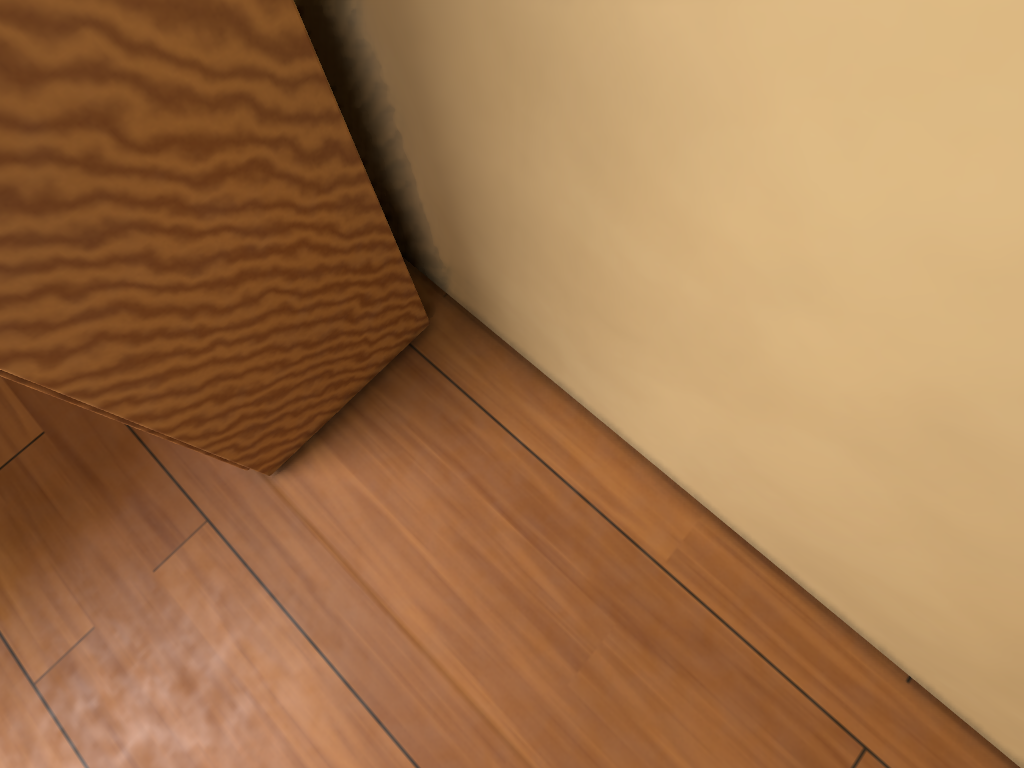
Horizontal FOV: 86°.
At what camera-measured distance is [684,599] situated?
97.3 cm

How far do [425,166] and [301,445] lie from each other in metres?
0.612

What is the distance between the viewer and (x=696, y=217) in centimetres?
46.8

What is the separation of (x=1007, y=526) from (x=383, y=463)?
916 mm

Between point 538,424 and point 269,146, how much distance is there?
678mm

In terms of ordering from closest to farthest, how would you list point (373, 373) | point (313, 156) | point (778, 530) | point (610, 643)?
point (313, 156), point (778, 530), point (610, 643), point (373, 373)

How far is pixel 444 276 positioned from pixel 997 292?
3.022ft

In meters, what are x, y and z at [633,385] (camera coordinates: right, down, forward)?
(0.186, 0.002, 0.840)

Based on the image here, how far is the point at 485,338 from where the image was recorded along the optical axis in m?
1.167

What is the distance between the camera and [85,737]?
3.098 ft

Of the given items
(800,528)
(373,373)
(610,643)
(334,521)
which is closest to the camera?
(800,528)

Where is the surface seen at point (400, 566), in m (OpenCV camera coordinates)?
(-0.207, 0.338, 1.016)

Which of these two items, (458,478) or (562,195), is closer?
(562,195)

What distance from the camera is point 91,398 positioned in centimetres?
64.6

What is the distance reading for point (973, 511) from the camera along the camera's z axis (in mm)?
493

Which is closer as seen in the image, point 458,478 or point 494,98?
point 494,98

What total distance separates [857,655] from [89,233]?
1.229 meters

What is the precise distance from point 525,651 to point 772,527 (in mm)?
465

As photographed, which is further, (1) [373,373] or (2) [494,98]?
(1) [373,373]

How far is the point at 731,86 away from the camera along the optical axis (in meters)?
0.355

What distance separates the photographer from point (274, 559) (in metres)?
1.031

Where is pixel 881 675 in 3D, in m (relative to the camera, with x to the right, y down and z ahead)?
(0.619, 0.488, 0.918)

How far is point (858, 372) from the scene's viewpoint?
467 millimetres
